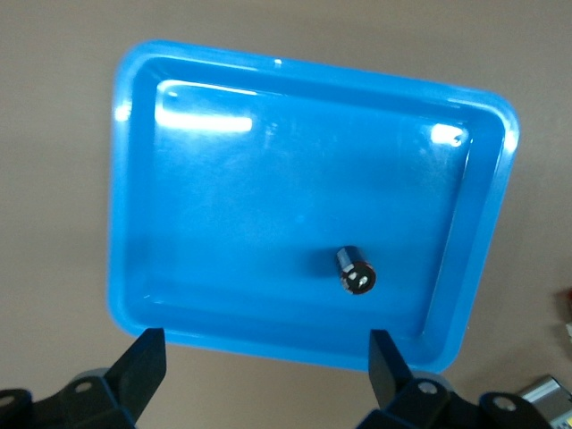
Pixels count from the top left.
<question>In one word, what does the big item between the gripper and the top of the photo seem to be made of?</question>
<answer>Plastic</answer>
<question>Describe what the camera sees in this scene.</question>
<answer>A shallow blue tray with rounded corners rests on a plain brownish surface, with a small dark cylindrical object inside it. Two black gripper fingers reach in from the bottom of the view. Parts of other objects show at the right edge.</answer>
<question>Is the tray at (x=134, y=180) more than 18cm from where the picture was taken? Format: JSON</question>
<answer>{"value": true}</answer>
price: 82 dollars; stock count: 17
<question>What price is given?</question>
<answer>The price given is 82 dollars.</answer>
